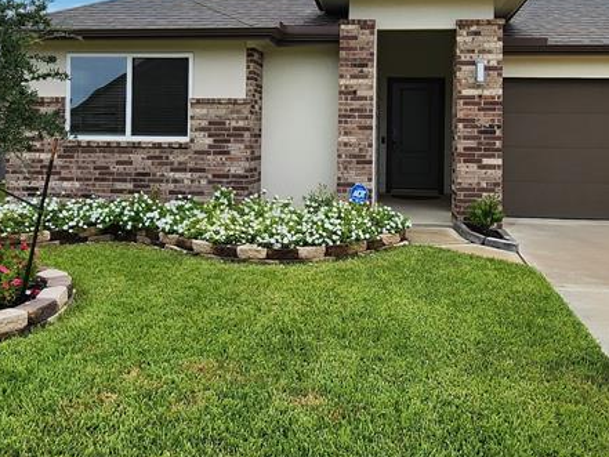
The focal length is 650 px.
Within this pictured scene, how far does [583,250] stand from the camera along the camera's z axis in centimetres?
735

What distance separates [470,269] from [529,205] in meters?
4.34

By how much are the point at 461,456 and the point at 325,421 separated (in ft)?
2.27

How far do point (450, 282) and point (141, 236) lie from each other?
3.86 meters

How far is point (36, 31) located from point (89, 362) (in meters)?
2.74

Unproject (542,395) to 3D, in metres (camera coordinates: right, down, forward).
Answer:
(1.28, 0.88, 3.43)

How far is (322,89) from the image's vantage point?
10.1 meters

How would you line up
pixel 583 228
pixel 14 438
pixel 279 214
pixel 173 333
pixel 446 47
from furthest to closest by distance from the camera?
pixel 446 47
pixel 583 228
pixel 279 214
pixel 173 333
pixel 14 438

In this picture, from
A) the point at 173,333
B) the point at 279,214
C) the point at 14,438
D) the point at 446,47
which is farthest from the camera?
the point at 446,47

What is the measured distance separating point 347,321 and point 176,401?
1538 mm

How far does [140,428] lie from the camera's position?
10.8ft

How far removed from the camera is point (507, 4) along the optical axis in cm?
866

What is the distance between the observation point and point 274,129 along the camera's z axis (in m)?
10.4

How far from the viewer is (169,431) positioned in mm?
3239

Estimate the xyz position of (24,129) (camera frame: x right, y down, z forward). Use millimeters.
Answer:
(-2126, -812, 5363)

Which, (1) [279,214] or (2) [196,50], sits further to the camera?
(2) [196,50]

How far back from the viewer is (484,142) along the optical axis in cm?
857

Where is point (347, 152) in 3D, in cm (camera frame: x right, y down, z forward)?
(65, -111, 916)

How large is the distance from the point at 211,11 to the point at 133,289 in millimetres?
5922

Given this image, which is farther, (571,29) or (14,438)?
(571,29)

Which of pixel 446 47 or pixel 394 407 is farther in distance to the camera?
pixel 446 47

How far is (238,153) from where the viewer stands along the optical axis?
32.8 ft

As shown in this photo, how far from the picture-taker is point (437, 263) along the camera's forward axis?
6.43 metres
